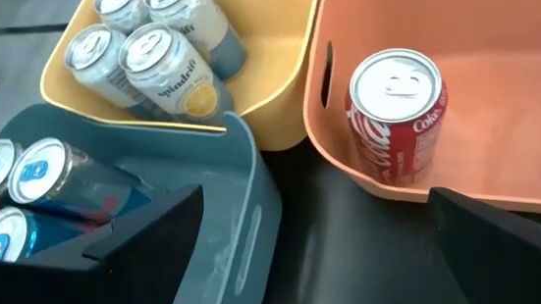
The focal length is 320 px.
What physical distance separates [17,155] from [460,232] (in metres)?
0.332

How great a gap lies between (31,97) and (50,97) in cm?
212.7

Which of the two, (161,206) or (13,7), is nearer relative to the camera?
(161,206)

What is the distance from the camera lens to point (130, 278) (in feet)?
0.227

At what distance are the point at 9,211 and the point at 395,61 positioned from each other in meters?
0.302

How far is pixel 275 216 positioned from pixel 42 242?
0.577 ft

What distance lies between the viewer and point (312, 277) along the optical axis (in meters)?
0.290

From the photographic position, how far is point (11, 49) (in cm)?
233.6

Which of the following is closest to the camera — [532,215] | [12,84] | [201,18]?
[532,215]

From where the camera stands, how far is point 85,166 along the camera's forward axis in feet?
0.870

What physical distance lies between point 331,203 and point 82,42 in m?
0.297

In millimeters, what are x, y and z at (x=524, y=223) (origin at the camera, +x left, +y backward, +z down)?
(-62, -73, 17)

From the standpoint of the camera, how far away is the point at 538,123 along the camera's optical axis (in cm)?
26.6

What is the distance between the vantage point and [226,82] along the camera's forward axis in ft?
1.294

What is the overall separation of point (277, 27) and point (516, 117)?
0.882 ft

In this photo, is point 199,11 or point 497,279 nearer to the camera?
point 497,279

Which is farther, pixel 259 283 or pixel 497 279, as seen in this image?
pixel 259 283

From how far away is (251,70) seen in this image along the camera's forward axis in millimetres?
395

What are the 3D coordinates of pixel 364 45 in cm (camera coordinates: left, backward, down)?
(-9.4, -30.8, -10.6)

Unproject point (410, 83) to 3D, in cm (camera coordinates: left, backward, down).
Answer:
(-8.8, -19.2, -4.3)

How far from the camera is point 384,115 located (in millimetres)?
191

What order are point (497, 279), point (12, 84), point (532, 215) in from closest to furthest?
point (497, 279) → point (532, 215) → point (12, 84)

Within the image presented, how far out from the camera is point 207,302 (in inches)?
12.14
